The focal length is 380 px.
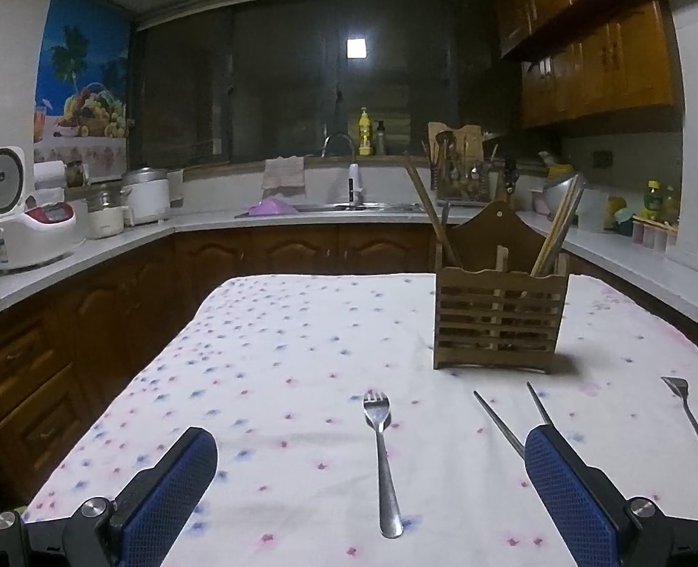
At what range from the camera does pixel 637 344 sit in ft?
1.389

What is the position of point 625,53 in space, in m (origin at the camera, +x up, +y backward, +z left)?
(0.803, -0.814, -0.891)

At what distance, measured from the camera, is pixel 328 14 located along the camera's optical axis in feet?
5.982

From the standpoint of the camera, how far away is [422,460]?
0.263 meters

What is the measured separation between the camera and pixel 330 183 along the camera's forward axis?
1911 millimetres

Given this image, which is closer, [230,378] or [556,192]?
[230,378]

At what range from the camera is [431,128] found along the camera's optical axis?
68.92 inches

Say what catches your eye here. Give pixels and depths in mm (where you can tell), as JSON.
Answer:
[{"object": "slatted wooden utensil holder", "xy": [498, 321], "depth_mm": 377}, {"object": "flowered tablecloth", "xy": [294, 361], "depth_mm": 425}, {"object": "rice cooker", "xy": [24, 212]}, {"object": "sink", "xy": [351, 203]}, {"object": "steel fork", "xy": [384, 457], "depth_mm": 269}]

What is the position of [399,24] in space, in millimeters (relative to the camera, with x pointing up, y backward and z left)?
(1536, -1810, -269)

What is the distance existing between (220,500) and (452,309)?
288 mm

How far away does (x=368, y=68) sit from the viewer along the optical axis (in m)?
1.901

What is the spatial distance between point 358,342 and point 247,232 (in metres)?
1.110

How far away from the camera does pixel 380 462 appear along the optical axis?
263 millimetres

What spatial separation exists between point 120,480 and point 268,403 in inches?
6.36

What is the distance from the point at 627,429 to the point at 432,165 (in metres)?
1.574

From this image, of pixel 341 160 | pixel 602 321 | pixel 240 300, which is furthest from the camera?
pixel 341 160

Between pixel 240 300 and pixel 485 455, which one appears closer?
pixel 485 455

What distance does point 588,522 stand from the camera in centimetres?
5.8
